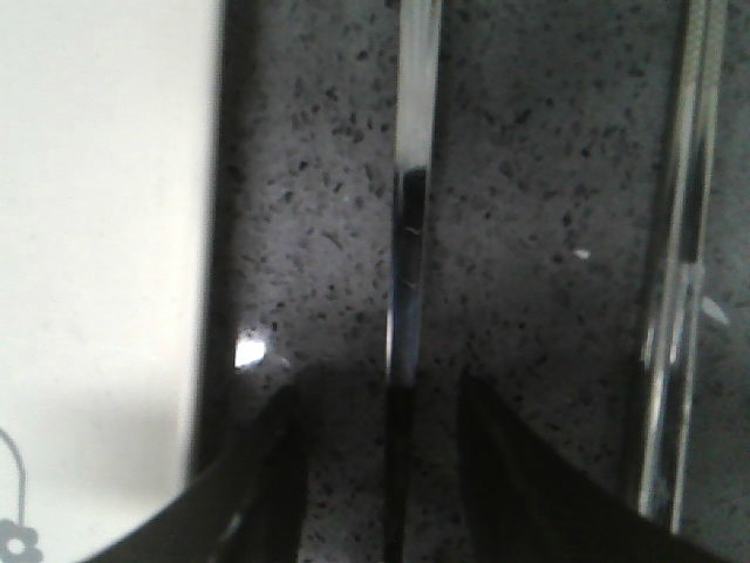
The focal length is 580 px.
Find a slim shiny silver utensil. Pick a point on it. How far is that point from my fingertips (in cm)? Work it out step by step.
Where the fingertips would meet: at (386, 426), depth: about 11.7 cm
Slim shiny silver utensil: at (670, 339), depth: about 12.3 cm
Ahead = object depth - fingertip depth = 12.3 - 11.7 = 0.6 cm
Right of the fingertips: about 6.0 cm
Down from the fingertips: about -1.7 cm
Straight-line distance = sqrt(ahead^2 + right^2 + down^2) = sqrt(0.6^2 + 6.0^2 + (-1.7)^2) = 6.3 cm
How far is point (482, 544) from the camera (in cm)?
10.1
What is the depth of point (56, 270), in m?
0.121
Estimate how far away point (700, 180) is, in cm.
12.0
